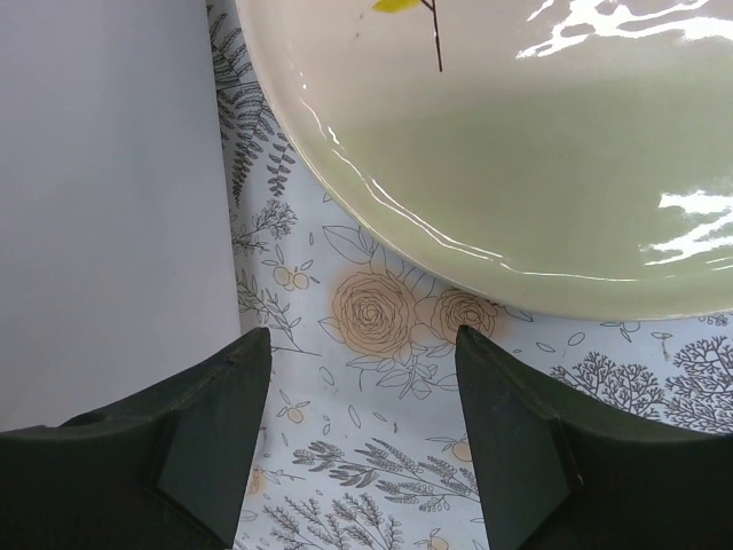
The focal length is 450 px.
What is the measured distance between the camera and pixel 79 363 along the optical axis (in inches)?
4.77

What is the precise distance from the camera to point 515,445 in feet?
0.291

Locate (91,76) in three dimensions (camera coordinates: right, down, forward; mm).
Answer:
(-73, -54, 118)

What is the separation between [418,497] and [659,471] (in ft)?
0.655

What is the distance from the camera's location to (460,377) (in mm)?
140

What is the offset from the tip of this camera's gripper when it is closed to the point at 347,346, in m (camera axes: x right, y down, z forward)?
(-0.008, 0.013, 0.066)

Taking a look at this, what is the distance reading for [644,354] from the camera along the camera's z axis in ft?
0.556

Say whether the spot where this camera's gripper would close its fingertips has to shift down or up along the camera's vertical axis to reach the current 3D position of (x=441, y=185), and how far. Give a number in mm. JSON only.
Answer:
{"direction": "up", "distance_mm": 48}

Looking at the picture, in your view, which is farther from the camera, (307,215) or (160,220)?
(307,215)

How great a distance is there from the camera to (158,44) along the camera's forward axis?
0.141 metres

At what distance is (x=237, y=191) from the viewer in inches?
8.35

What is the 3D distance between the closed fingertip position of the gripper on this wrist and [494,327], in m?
0.066

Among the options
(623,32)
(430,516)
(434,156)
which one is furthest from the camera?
(430,516)

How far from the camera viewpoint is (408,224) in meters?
0.145

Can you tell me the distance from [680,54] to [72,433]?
0.475 feet

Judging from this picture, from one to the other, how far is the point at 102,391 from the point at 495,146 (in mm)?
134

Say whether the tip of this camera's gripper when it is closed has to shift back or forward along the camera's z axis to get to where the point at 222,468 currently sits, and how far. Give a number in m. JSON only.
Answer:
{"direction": "back", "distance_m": 0.050}

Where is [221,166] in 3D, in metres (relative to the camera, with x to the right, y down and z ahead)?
(-0.057, -0.045, 0.177)

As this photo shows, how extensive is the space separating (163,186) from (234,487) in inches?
3.79

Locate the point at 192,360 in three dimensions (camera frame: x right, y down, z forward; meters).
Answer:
(-0.065, 0.030, 0.168)

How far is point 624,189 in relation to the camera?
11.9 centimetres

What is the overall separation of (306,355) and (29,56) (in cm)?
15.9

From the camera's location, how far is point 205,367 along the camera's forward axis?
4.15 inches

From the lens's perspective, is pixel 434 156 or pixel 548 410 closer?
pixel 548 410

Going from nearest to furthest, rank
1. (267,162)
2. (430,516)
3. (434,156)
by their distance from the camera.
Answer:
(434,156) → (267,162) → (430,516)

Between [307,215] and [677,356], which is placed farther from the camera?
[307,215]

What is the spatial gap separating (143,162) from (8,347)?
0.064 m
